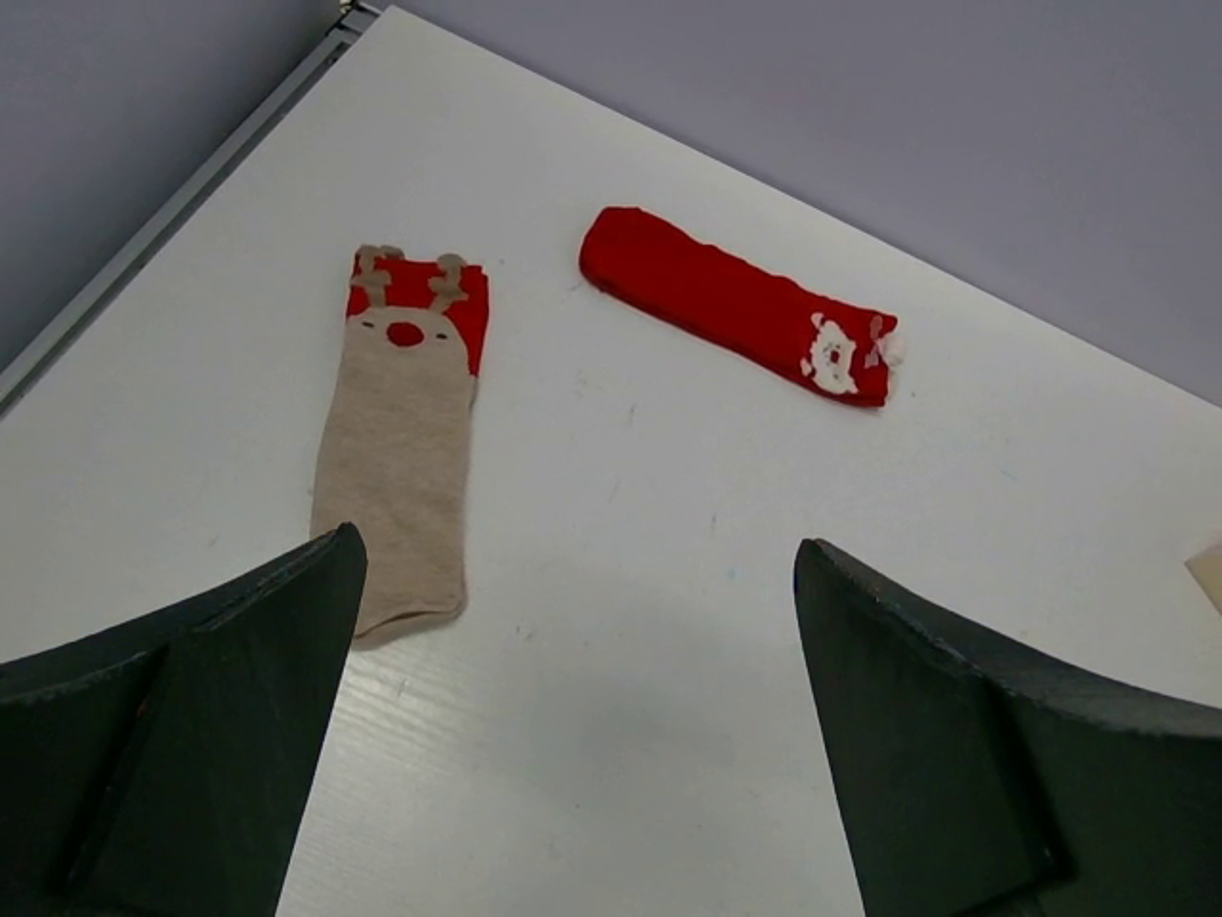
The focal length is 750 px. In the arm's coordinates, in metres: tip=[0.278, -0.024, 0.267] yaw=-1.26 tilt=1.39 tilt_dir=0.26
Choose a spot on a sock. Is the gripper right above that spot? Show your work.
Sock: at (829, 344)
Where the gripper would land: (441, 741)
Offset right in the picture ≈ 0.238 m
Offset up in the picture ≈ 0.281 m
Picture right, in the arm's axes = (cos(yaw), sin(yaw)) = (cos(-1.26), sin(-1.26)) = (0.306, -0.952)
Picture up, in the arm's axes = (-sin(yaw), cos(yaw)) = (0.952, 0.306)
Move = offset right × picture right + offset up × picture up = 0.238 × (0.306, -0.952) + 0.281 × (0.952, 0.306) = (0.340, -0.141) m
Target = tip + move = (0.278, -0.024) + (0.340, -0.141) = (0.618, -0.165) m
Length of the move = √(0.340² + (-0.141)²) = 0.368 m
Lined up (within 0.02 m)? 0.368 ≥ 0.02, so no
